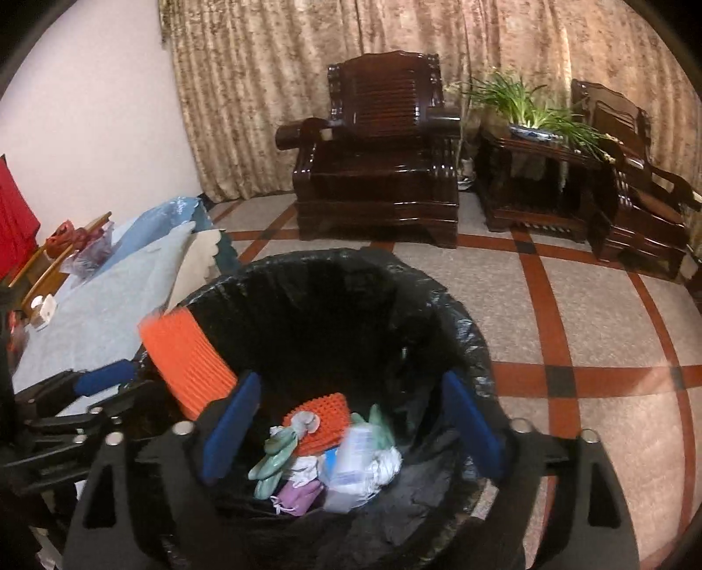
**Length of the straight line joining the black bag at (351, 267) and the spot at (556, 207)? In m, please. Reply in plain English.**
About 1.512 metres.

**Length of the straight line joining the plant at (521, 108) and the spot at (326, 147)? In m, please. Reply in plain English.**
About 1.037 metres.

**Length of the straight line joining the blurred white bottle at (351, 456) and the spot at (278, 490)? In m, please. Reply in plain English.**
About 0.135 metres.

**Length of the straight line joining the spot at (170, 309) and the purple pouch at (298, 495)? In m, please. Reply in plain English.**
About 0.330 metres.

